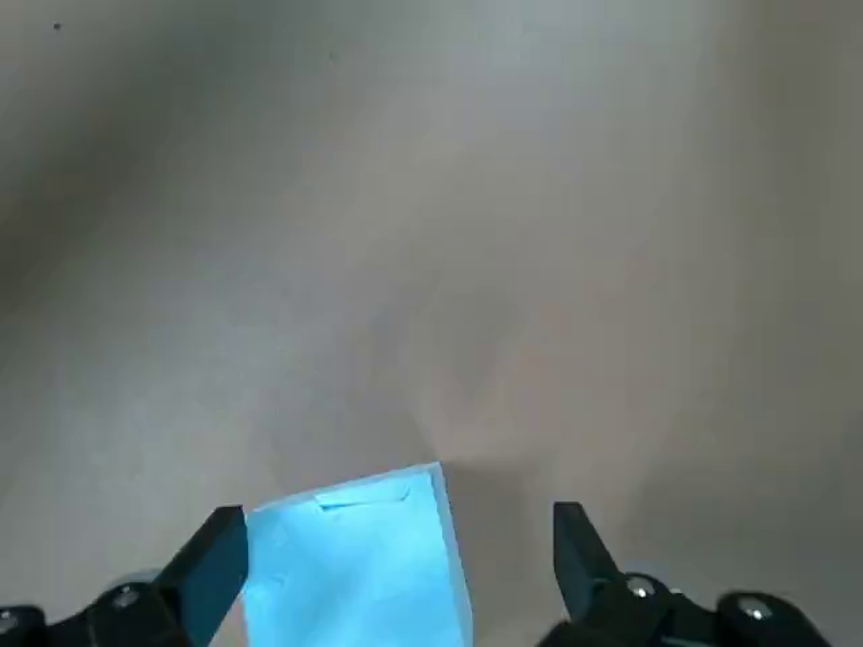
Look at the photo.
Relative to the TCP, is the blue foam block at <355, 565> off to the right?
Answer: no
